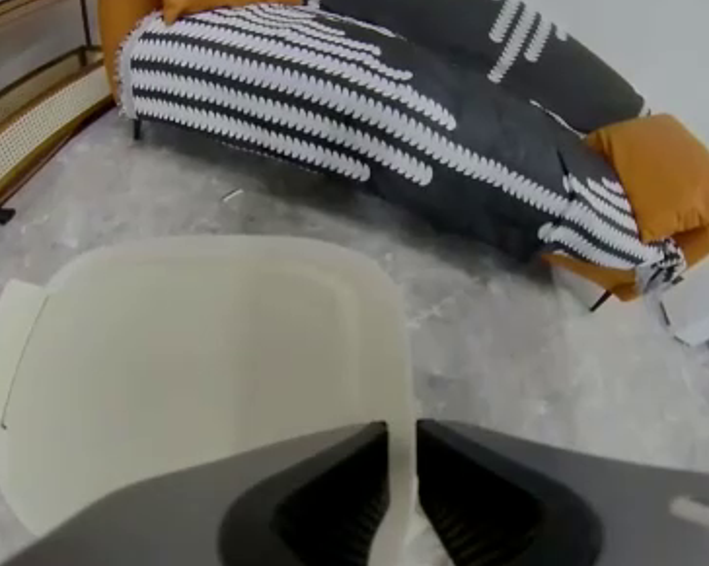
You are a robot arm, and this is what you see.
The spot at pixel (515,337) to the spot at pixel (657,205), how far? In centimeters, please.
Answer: 55.0 cm
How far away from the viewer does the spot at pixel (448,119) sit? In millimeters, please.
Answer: 515 mm
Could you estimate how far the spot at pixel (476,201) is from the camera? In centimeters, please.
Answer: 58.4 cm
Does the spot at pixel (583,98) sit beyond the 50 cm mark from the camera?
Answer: yep
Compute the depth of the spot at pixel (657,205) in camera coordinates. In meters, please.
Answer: 0.526 m
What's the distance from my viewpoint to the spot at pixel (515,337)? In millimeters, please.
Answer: 748 mm
